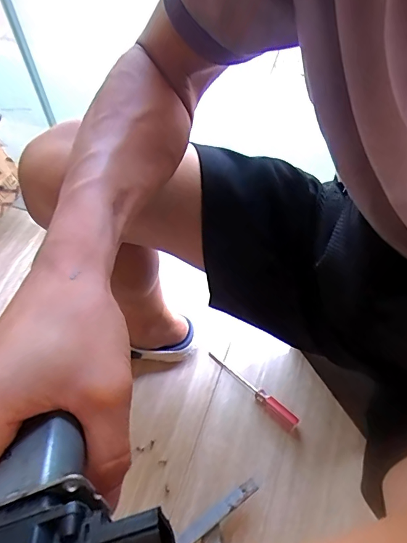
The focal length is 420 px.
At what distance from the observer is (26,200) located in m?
0.407

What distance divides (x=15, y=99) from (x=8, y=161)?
11.20 inches

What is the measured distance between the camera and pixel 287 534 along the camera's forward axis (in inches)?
23.82

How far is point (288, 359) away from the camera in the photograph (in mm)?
763

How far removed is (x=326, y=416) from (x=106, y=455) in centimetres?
59.4

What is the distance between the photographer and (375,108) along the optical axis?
9.92 inches

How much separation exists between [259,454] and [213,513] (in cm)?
11.1

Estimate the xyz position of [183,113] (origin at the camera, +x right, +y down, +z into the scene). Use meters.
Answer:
(-0.017, -0.132, 0.353)

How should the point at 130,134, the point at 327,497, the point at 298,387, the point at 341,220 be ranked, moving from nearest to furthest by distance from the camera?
1. the point at 130,134
2. the point at 341,220
3. the point at 327,497
4. the point at 298,387

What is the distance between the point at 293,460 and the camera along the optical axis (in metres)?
0.664

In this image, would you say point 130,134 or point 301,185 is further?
point 301,185

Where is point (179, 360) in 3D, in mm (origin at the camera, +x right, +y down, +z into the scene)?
(-43, 159, 757)

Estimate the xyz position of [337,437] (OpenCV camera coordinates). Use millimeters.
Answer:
(218, 269, 686)

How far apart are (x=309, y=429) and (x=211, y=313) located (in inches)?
9.92

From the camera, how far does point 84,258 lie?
22.8 cm

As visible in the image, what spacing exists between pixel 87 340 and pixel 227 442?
1.805 feet

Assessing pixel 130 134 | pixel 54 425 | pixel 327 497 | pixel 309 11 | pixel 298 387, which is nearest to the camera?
pixel 54 425

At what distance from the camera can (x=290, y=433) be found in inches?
27.05

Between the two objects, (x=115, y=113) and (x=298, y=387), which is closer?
(x=115, y=113)

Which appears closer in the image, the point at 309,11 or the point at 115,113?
the point at 309,11

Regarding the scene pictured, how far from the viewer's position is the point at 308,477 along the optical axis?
649mm

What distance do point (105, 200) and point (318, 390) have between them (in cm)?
59.8

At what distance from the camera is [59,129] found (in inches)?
14.77
